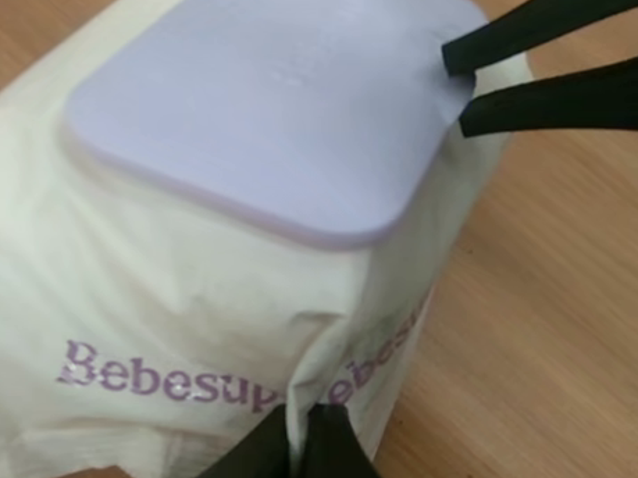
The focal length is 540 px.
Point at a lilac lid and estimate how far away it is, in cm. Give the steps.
Pixel: (263, 86)
Endpoints: (152, 25), (439, 141)
Span in pixels = sqrt((439 - 152)^2 + (141 - 25)^2) = 310 px
True span: about 7.3 cm
Distance = focal length * true span / span in pixels = 540 * 7.3 / 310 = 12.7 cm
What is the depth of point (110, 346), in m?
0.110
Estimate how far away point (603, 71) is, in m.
0.107
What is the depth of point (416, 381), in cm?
18.6
